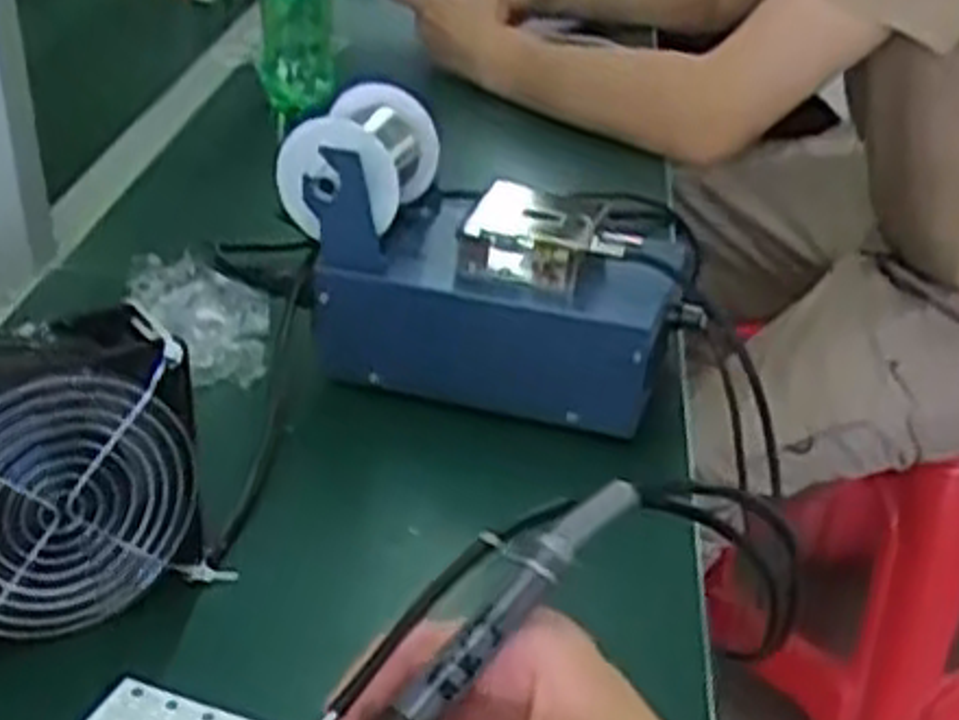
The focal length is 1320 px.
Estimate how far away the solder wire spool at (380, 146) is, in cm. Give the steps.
Edge pixels: (276, 161), (439, 161)
True span ~ 8.4 cm
Span in pixels = 439 - 276 = 163 px
Depth = focal length * true span / span in pixels = 1320 * 8.4 / 163 = 68.0 cm
